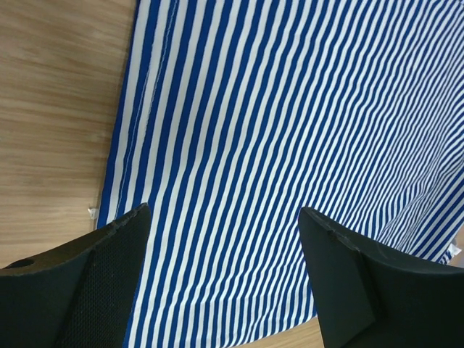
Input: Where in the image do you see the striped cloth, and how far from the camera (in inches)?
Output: (290, 109), 8.1in
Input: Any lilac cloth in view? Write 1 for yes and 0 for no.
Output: 0
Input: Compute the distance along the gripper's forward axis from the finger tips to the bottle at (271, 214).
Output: I can't see the bottle here.
